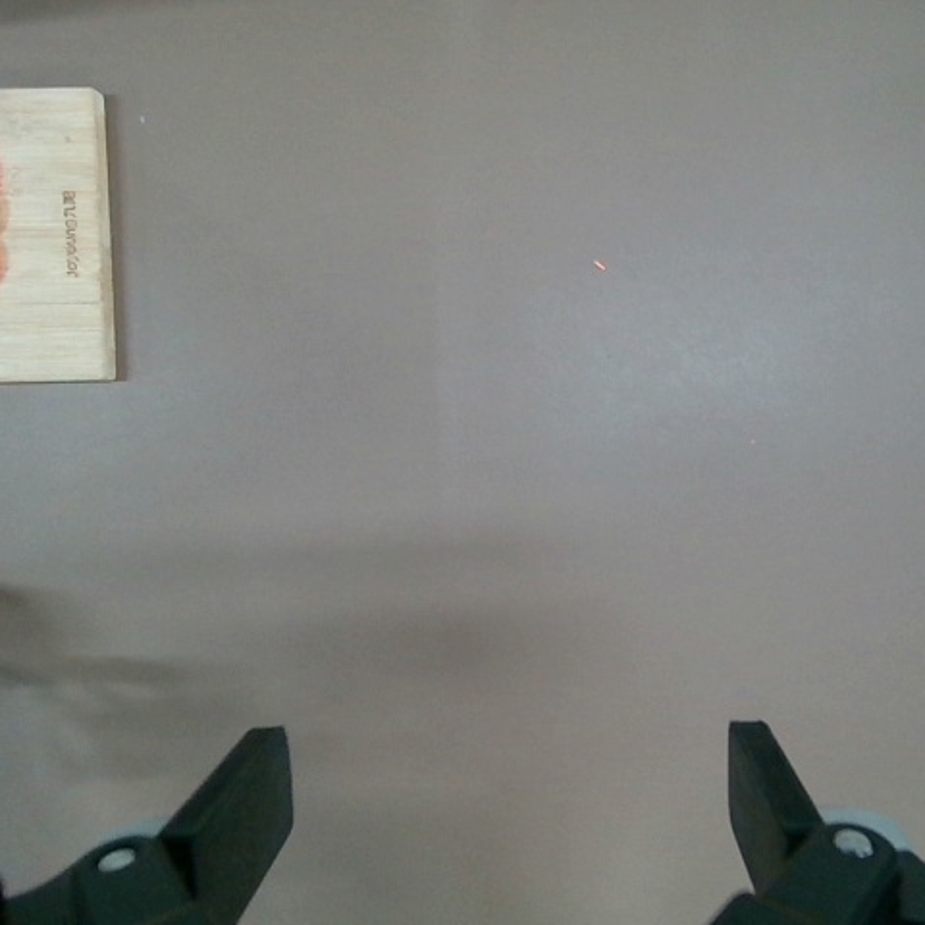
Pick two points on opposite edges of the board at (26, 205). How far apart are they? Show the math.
Actual span ≈ 23.6 cm
Opposite edges: (26, 89), (26, 380)
Span in pixels = 380 - 89 = 291 px
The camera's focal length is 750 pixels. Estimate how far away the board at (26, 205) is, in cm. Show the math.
Distance from the camera = focal length · actual span / span in pixels = 750 · 23.6 / 291 = 60.8 cm
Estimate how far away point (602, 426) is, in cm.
62.9
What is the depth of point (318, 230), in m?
0.623
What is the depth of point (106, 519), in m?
0.640
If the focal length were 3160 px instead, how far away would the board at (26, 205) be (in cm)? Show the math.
Distance from the camera = focal length · actual span / span in pixels = 3160 · 23.6 / 291 = 256.3 cm
